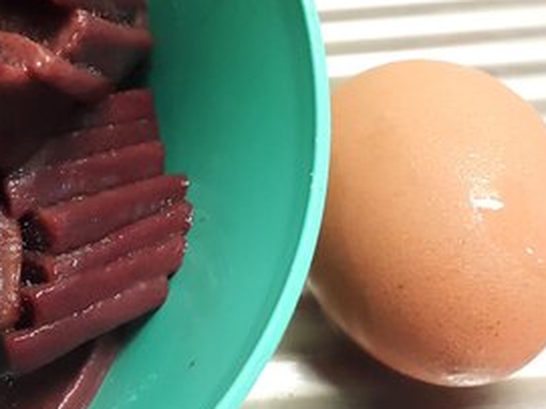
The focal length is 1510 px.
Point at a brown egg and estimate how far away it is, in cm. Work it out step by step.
Position in the image: (448, 222)
Edge pixels: (416, 61), (476, 383)
Span in pixels = √((476 - 416)² + (383 - 61)²) = 328 px
True span ≈ 5.5 cm
Distance = focal length · true span / span in pixels = 1510 · 5.5 / 328 = 25.3 cm
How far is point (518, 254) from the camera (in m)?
0.251
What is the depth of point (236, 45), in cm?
24.9
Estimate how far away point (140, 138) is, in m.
0.255
